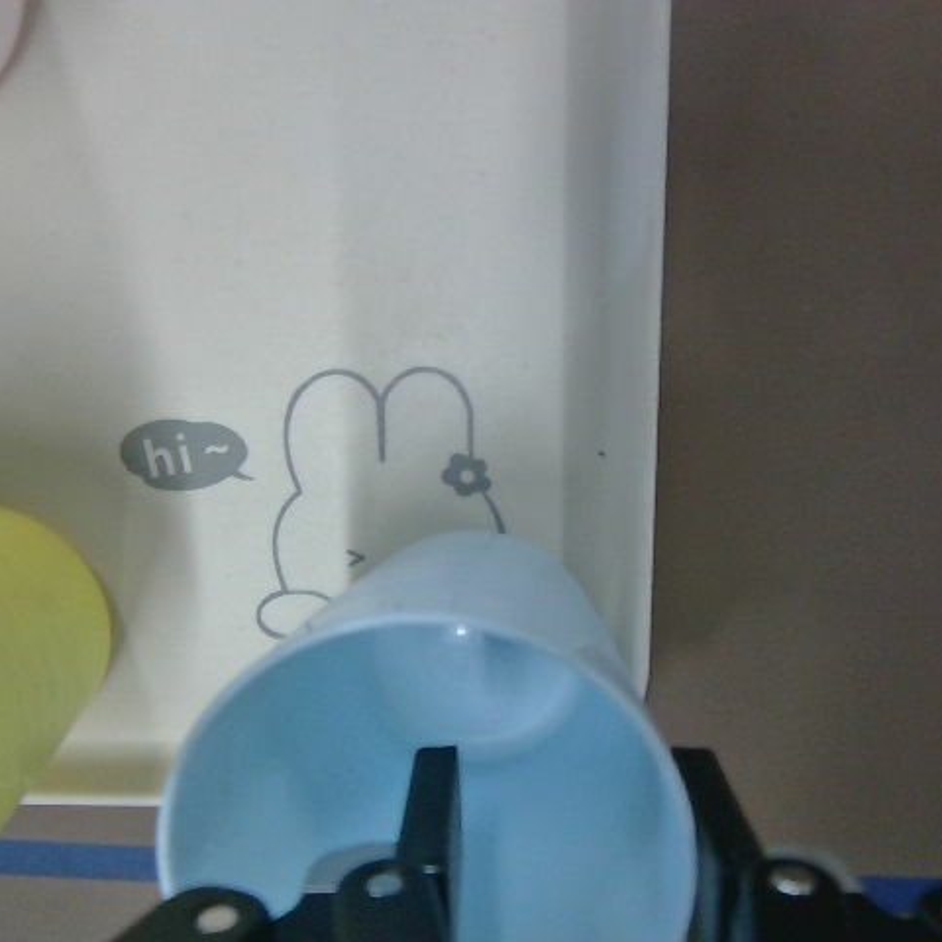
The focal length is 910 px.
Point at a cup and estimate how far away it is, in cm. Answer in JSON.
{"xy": [468, 646], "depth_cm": 20.3}
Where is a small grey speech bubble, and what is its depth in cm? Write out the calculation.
Location: (171, 452)
Endpoints: (120, 455), (246, 455)
Size in the image = 246 - 120 = 126 px
Physical size ≈ 2.8 cm
Depth = focal length * physical size / size in the image = 910 * 2.8 / 126 = 20.2 cm
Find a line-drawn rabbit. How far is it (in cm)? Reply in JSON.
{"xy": [385, 466], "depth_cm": 20.2}
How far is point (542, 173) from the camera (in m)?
0.188
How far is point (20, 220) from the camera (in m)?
0.191
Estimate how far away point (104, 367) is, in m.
0.198
